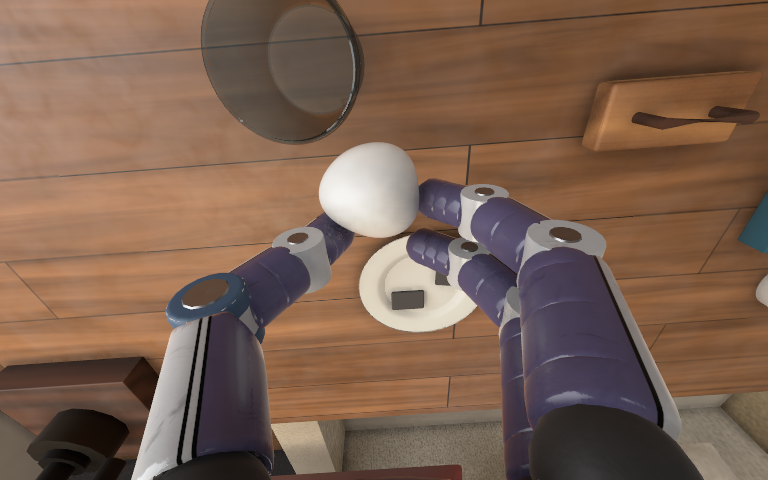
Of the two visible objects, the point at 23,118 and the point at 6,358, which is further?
the point at 6,358

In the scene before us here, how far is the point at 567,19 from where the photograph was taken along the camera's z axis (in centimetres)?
24.7

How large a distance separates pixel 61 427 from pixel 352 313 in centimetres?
46.4

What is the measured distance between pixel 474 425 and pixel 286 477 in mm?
846

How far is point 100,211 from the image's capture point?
328mm

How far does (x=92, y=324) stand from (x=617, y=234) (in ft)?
2.389

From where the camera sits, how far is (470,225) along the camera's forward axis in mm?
100

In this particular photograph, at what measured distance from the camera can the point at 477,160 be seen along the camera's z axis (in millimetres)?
310

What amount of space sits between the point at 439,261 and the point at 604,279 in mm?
63

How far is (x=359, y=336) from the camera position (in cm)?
45.0

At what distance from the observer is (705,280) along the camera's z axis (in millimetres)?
409

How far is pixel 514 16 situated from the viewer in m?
0.245

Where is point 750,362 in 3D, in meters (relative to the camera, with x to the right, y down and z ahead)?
(0.650, 0.217, 0.515)

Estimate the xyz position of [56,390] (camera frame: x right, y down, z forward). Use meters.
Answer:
(-0.481, 0.221, 0.427)

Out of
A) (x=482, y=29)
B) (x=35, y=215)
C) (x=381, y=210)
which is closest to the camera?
(x=381, y=210)

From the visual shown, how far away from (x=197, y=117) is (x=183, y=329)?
284mm

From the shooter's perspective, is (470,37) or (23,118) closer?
(470,37)

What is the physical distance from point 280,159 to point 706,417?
2.006m

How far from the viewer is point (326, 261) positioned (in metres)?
0.108

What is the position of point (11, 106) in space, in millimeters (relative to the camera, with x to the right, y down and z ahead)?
(-346, -124, 270)

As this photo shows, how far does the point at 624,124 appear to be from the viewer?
0.270m

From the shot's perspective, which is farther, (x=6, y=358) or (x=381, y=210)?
(x=6, y=358)

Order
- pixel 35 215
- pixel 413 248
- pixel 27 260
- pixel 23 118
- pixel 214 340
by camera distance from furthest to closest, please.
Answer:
1. pixel 27 260
2. pixel 35 215
3. pixel 23 118
4. pixel 413 248
5. pixel 214 340
